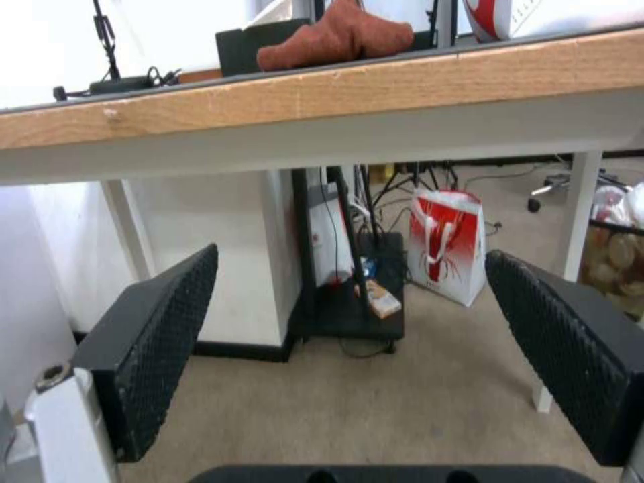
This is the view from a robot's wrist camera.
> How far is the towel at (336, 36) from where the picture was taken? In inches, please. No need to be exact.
12 in
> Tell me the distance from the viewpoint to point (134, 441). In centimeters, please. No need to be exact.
7 cm
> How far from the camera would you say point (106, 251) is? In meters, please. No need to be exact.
1.22 m
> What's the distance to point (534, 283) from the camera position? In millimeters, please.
102 mm
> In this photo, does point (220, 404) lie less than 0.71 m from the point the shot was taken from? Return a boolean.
False
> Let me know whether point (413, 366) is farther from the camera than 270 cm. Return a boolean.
False
